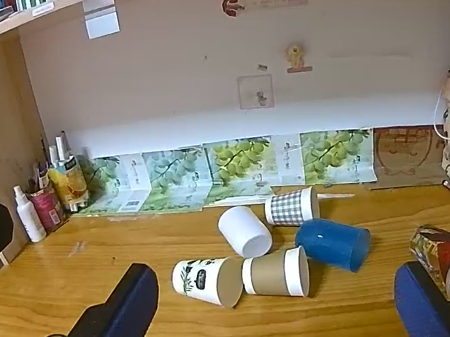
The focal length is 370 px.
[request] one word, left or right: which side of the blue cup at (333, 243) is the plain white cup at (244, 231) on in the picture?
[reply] left
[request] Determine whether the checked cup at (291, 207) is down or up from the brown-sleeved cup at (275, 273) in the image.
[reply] up
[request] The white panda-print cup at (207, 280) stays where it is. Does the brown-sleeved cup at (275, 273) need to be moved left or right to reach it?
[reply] left
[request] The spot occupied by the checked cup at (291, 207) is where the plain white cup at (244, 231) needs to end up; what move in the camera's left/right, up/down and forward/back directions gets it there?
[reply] right 3.0 inches, then up 1.3 inches, then forward 1.6 inches
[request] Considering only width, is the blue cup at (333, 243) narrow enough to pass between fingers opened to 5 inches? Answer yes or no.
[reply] yes
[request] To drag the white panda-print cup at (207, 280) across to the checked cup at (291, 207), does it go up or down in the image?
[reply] up
